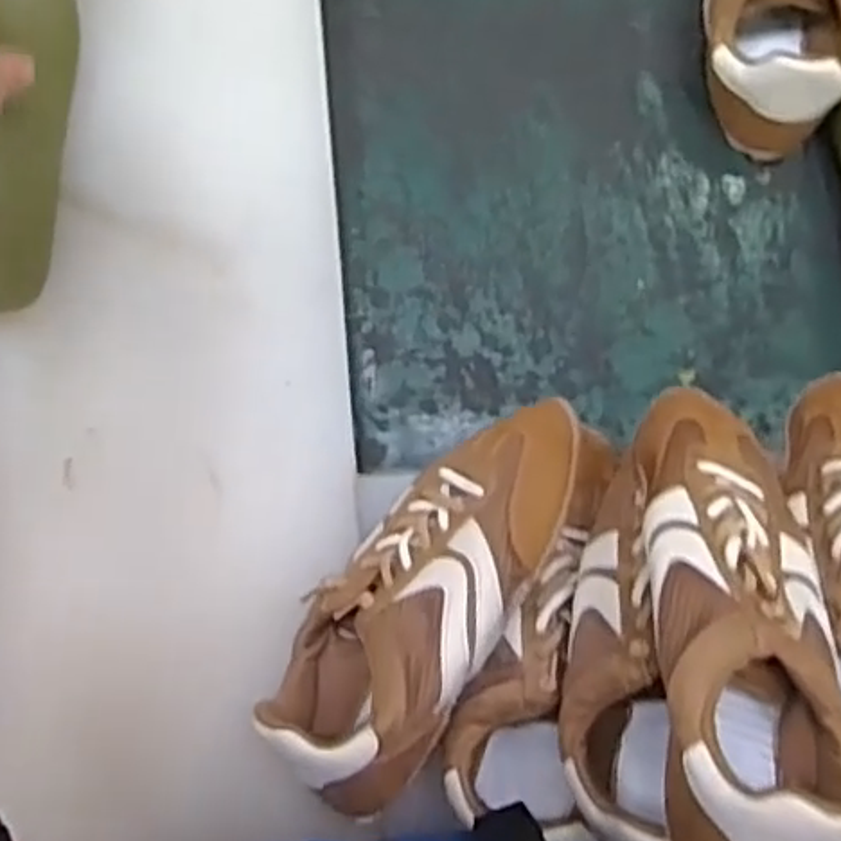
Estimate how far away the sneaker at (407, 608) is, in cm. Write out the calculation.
Edges: (553, 398), (313, 792)
True size across the view ~ 24.5 cm
Size in pixels = sqrt((553 - 313)**2 + (792 - 398)**2) = 461 px
Focal length ~ 1030 px
Distance from the camera = focal length * true size / size in pixels = 1030 * 24.5 / 461 = 54.7 cm
